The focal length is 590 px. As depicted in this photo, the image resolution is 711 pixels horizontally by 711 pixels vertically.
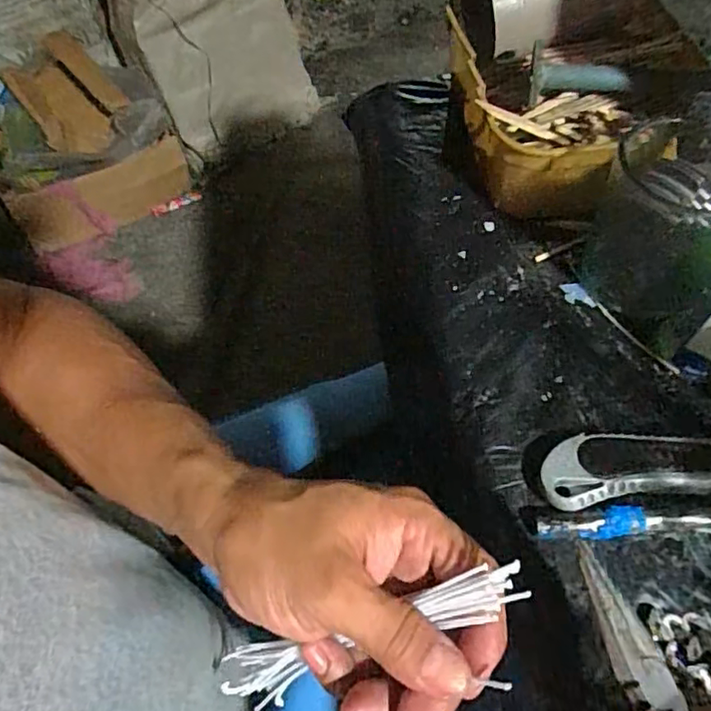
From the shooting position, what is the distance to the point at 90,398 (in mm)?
352

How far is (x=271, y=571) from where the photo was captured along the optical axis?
25.0cm

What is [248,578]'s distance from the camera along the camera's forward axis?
0.844 ft

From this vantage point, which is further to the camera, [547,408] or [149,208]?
[149,208]

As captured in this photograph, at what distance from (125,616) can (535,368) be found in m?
0.24

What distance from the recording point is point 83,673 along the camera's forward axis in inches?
10.34

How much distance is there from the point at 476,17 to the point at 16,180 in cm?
131.6

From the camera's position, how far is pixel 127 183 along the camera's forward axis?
1.42m

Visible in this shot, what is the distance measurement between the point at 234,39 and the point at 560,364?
57.01 inches

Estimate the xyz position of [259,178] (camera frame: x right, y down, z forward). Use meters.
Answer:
(-0.244, -0.473, 1.517)

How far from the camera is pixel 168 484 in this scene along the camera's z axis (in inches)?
11.75

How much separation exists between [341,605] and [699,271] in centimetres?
23.2

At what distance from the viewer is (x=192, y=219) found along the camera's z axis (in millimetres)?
1429

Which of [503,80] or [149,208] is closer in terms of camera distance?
[503,80]

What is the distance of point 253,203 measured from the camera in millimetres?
1469

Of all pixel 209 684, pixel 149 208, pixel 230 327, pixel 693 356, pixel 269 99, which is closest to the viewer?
pixel 693 356

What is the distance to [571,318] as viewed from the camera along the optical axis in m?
0.35

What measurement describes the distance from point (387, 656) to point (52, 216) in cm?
141.0

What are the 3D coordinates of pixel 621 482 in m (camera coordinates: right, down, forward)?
(0.130, 0.059, 0.290)

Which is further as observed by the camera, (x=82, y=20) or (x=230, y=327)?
(x=82, y=20)

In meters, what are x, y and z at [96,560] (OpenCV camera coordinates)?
(-0.115, 0.089, 0.291)

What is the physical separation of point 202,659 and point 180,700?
2.8 cm

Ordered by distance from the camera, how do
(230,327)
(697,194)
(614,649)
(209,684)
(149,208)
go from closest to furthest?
(614,649) → (697,194) → (209,684) → (230,327) → (149,208)
